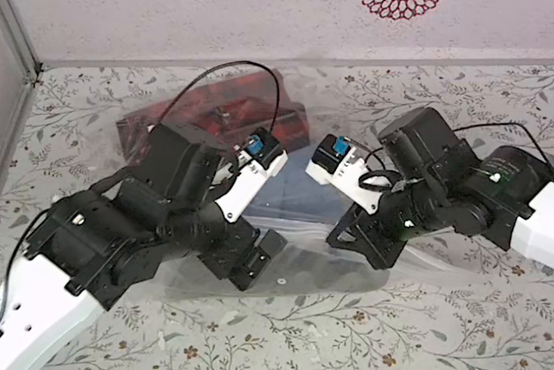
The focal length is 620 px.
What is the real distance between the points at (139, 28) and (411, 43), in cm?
53.9
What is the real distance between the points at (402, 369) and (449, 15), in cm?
66.2
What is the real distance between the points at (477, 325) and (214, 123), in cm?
54.4
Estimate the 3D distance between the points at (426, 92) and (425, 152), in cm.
62.5
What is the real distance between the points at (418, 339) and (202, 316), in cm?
31.5
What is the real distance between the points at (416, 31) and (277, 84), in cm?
30.0
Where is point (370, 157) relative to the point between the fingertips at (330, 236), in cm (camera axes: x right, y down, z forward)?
3.9, -10.1, -8.6
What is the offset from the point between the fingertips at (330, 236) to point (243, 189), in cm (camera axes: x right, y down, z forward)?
-9.4, -7.2, -14.1
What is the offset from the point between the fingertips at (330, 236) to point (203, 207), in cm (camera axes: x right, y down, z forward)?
-13.2, -5.6, -15.5
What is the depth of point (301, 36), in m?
1.237
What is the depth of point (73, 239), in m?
0.468
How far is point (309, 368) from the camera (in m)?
0.868
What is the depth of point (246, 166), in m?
0.608
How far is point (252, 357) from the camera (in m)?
0.876
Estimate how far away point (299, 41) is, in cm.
124.7
